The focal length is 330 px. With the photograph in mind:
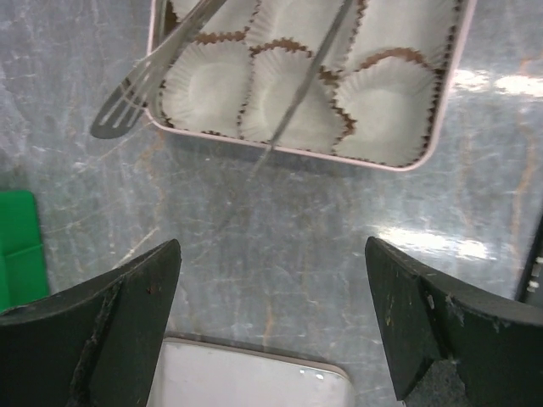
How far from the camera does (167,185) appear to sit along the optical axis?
280 mm

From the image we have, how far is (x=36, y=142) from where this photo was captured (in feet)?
0.965

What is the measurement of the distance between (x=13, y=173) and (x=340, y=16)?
313 millimetres

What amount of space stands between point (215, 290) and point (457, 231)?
202 mm

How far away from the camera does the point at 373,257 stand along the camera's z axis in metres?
0.136

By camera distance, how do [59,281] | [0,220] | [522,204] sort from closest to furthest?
[522,204] < [0,220] < [59,281]

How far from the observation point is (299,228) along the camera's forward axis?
26.8cm

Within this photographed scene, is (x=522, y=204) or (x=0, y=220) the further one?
(x=0, y=220)

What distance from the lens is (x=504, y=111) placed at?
22.9 cm

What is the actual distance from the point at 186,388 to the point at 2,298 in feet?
0.569

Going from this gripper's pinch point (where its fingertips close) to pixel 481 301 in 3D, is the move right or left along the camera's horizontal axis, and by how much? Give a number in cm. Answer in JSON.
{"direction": "right", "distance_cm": 4.9}

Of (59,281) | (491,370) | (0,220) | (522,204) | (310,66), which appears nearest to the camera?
(491,370)

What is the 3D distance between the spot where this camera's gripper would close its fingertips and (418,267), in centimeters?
6.4

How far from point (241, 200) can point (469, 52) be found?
0.642 ft

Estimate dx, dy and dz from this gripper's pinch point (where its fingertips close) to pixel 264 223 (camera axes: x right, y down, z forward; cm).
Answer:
(-0.8, -0.3, 12.3)

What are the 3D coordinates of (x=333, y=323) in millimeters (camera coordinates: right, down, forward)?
(48, 99, 277)

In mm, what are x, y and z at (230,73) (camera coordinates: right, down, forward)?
(-33, -96, 241)

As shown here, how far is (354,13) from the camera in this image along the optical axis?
207 mm

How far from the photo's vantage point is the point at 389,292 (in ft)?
0.383

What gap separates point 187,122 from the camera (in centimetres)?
23.8

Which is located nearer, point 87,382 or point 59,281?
point 87,382

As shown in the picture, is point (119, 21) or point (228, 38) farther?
point (119, 21)

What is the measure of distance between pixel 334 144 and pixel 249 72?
0.256 ft

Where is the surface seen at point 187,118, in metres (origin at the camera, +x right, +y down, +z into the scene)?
(-0.064, -0.063, 0.240)

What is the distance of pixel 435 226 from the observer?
250 millimetres

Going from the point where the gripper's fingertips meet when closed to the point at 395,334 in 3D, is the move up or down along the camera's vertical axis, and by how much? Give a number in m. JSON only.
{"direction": "down", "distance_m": 0.025}

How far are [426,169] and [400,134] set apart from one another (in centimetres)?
3.8
